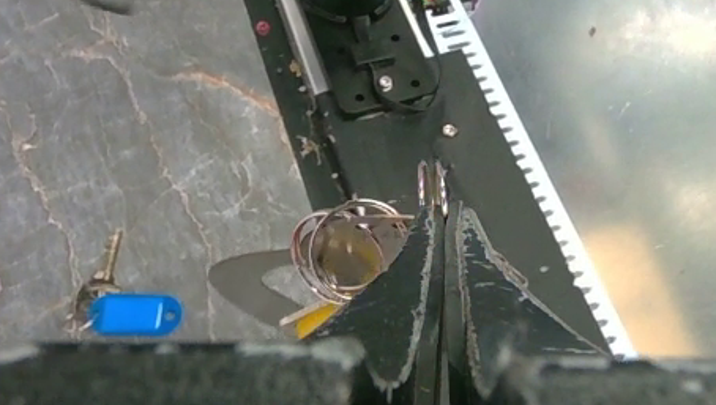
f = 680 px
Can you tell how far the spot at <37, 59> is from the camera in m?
That's 0.471 m.

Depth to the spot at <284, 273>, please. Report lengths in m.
0.417 m from the camera.

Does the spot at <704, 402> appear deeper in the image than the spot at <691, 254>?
No.

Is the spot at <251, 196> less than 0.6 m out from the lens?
Yes.

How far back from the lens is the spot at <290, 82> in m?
I'd estimate 0.473 m.

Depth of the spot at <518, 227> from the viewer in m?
The camera is 0.429 m from the spot at <518, 227>.

